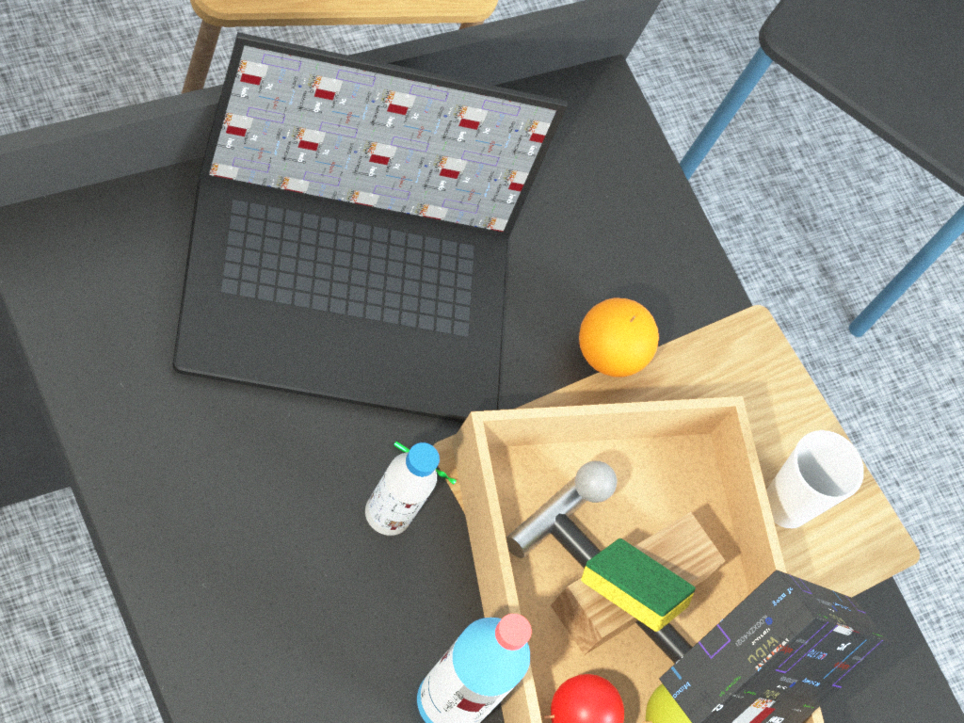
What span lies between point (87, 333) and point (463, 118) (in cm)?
43.8

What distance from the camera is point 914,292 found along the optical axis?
141.26 inches

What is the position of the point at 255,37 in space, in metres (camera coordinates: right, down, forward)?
(-0.222, -0.318, 2.108)

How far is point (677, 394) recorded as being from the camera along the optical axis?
2.32m

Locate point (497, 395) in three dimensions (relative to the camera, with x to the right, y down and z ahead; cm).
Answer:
(1.6, 3.6, 224.2)

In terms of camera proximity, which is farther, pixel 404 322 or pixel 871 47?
pixel 871 47

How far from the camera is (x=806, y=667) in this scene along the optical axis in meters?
1.99

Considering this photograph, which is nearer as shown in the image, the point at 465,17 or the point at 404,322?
the point at 404,322

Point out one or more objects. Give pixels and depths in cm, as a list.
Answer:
- laptop [357, 230]: 228.1 cm
- bottle [476, 671]: 194.1 cm

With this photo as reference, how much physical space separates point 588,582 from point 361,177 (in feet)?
1.61

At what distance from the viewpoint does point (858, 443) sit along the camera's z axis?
342.7cm

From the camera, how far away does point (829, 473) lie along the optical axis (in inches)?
88.92

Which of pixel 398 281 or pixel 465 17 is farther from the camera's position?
pixel 465 17

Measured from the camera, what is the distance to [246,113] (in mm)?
2182

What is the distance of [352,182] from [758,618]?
0.66 metres

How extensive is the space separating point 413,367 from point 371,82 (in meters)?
0.30

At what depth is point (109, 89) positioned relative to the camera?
3328 millimetres

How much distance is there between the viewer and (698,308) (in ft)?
7.79
